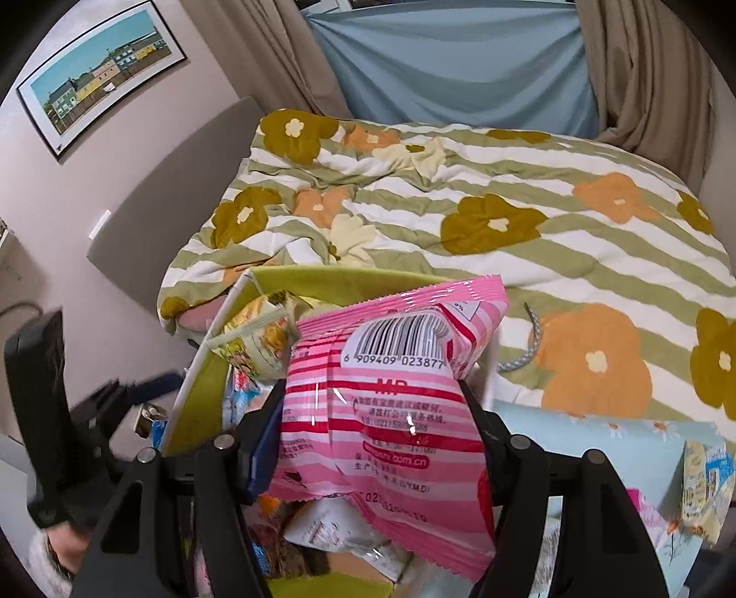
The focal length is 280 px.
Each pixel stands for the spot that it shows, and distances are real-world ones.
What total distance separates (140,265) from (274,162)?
0.663 m

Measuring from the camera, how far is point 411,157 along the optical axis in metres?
0.777

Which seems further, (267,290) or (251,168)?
(251,168)

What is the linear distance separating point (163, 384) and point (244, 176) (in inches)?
41.78

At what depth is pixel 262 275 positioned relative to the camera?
282mm

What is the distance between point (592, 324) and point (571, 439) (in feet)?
1.043

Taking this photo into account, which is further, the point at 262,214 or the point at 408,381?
the point at 262,214

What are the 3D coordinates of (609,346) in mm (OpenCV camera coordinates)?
(442, 59, 378)

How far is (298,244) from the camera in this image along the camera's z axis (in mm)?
695

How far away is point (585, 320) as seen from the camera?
421 millimetres

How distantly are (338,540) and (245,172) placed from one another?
122.4 cm

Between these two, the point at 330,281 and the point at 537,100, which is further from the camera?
the point at 537,100

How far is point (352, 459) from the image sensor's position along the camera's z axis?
3.13 inches

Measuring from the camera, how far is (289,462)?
84mm

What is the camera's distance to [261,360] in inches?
8.88

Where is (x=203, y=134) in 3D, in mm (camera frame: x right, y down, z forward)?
(-722, -784, 888)

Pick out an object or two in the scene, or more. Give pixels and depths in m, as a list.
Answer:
- pink packet [391,405]: 0.077 m

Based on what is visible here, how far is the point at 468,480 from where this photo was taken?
0.205 feet
